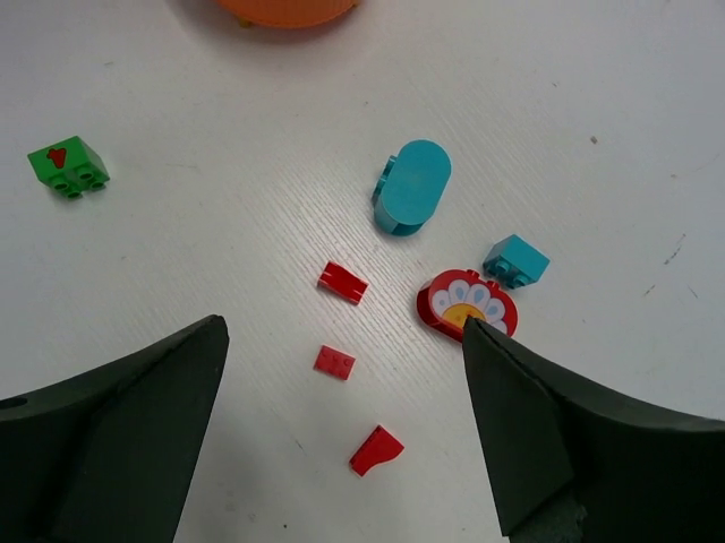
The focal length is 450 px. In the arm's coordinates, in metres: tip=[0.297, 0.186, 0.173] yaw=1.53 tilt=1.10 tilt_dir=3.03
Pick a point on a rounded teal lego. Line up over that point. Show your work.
Rounded teal lego: pixel (414, 180)
Going straight down, the gripper lands at: (322, 349)
Offset right in the picture ≈ 0.057 m
Offset up in the picture ≈ 0.112 m
Picture right, in the arm's axes = (cos(yaw), sin(yaw)) = (cos(1.53), sin(1.53)) = (0.041, 0.999)
Picture up, in the arm's axes = (-sin(yaw), cos(yaw)) = (-0.999, 0.041)
Move = offset right × picture right + offset up × picture up = 0.057 × (0.041, 0.999) + 0.112 × (-0.999, 0.041) = (-0.110, 0.062) m
New position = tip + move = (0.297, 0.186) + (-0.110, 0.062) = (0.187, 0.248) m
Distance to move = √((-0.110)² + 0.062²) = 0.126 m
Lined up before moving (within 0.02 m)? 0.126 ≥ 0.02, so no
